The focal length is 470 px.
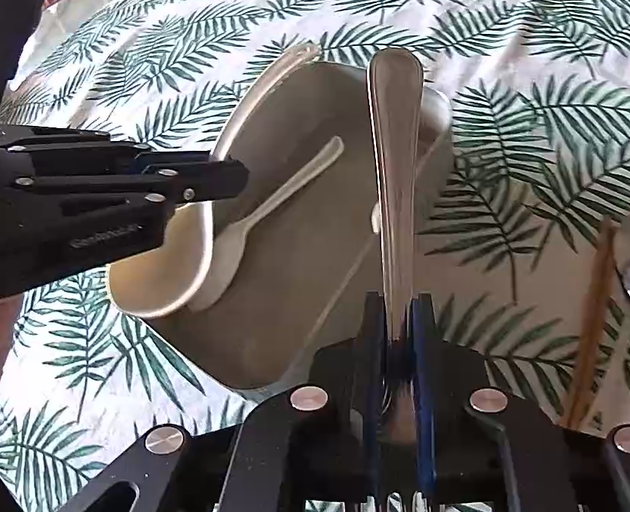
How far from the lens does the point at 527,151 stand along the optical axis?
0.290 m

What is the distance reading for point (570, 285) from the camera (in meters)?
0.239

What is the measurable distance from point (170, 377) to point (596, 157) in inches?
12.52

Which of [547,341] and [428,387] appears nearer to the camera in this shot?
[428,387]

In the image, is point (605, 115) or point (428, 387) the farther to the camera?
point (605, 115)

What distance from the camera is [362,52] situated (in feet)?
1.262

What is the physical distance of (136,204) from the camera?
152 millimetres

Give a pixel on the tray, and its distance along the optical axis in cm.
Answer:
(250,335), 27.9 cm

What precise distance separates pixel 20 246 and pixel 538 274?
25.3 cm

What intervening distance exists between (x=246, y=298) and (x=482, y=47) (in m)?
0.283

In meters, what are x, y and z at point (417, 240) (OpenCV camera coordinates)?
(0.063, -0.009, 0.280)

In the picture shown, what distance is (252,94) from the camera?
0.959 ft

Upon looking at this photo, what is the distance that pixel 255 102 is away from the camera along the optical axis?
0.292m

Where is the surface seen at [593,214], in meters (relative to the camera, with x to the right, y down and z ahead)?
(0.175, -0.023, 0.255)

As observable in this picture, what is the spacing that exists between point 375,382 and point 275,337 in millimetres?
187

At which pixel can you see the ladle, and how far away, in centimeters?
(190, 259), 23.4 centimeters

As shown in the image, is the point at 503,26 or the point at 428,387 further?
the point at 503,26

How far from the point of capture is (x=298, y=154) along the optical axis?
1.087 ft

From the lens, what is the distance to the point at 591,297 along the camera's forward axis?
231mm

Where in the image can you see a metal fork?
(397, 154)
